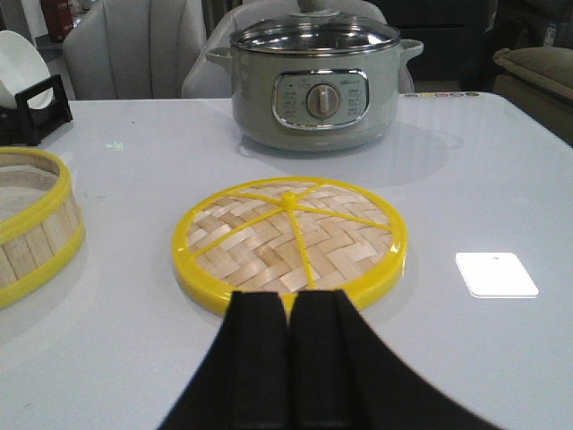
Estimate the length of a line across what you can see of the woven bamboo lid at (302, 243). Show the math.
Physical span ≈ 21.2 cm
Edges: (172, 247), (405, 241)
Span in the image = √((405 − 172)² + (247 − 241)²) = 233 px
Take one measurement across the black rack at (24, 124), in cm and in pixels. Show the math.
Physical span ≈ 7.9 cm
Edges: (21, 92), (43, 137)
Span in the image = √((43 − 21)² + (137 − 92)²) = 50 px
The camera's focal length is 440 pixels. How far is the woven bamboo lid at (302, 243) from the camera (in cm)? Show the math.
Distance from the camera = focal length × physical span ÷ span in the image = 440 × 21.2 ÷ 233 = 40.0 cm
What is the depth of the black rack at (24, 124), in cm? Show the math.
Distance from the camera = focal length × physical span ÷ span in the image = 440 × 7.9 ÷ 50 = 69.5 cm
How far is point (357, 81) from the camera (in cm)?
54.7
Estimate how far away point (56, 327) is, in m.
0.346
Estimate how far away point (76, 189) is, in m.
0.549
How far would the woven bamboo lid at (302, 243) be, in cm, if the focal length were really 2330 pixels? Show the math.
Distance from the camera = focal length × physical span ÷ span in the image = 2330 × 21.2 ÷ 233 = 212.0 cm
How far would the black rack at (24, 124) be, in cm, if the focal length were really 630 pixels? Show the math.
Distance from the camera = focal length × physical span ÷ span in the image = 630 × 7.9 ÷ 50 = 99.5 cm
